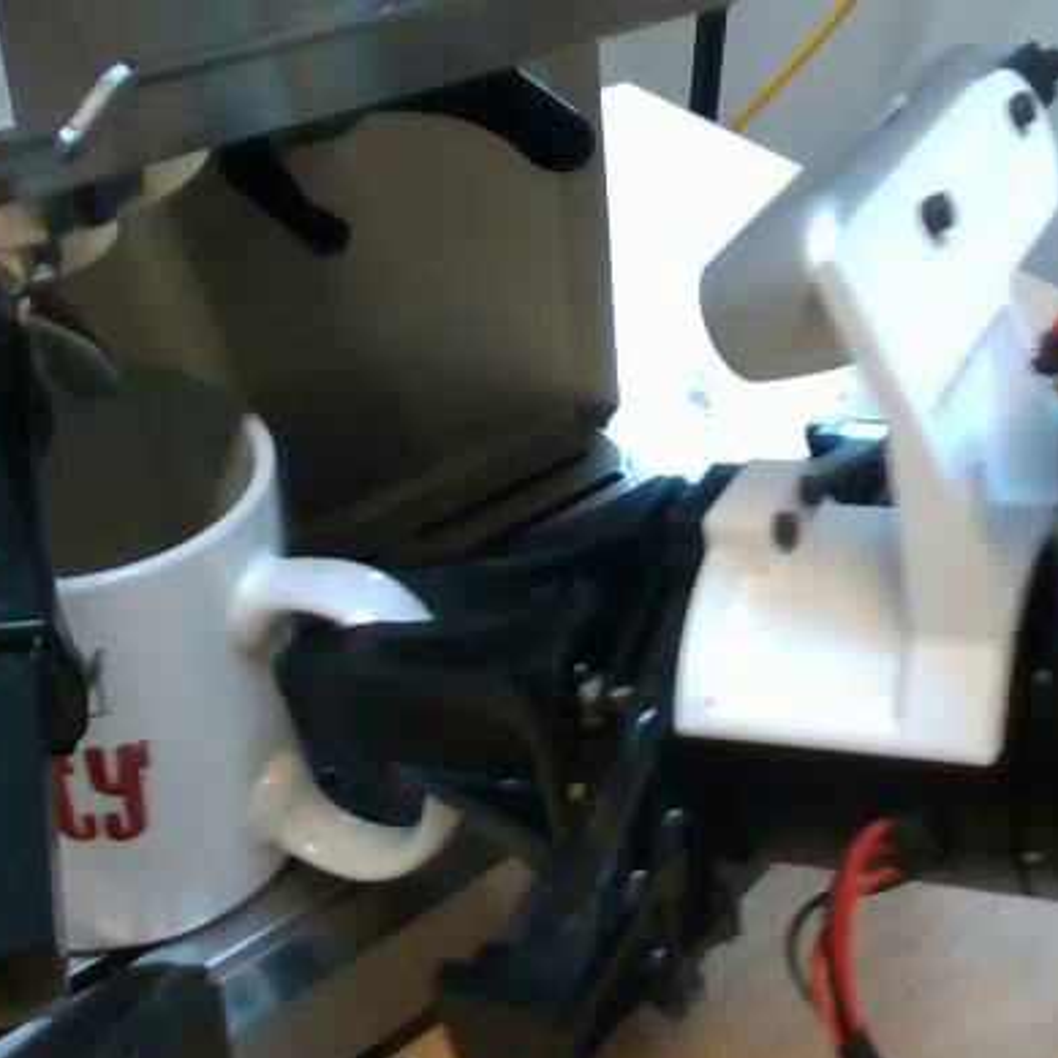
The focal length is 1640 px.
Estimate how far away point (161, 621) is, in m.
0.303
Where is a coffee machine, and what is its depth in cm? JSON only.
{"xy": [379, 257], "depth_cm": 42.1}
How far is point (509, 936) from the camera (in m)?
0.237
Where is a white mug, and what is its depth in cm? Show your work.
Position in the image: (186, 795)
Edge pixels: (199, 382), (261, 884)
Apparent span = √((261 - 199)² + (884 - 382)²) = 506 px
Real span ≈ 10.6 cm
Distance from the camera = focal length × real span / apparent span = 1640 × 10.6 / 506 = 34.4 cm
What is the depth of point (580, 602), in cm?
27.4
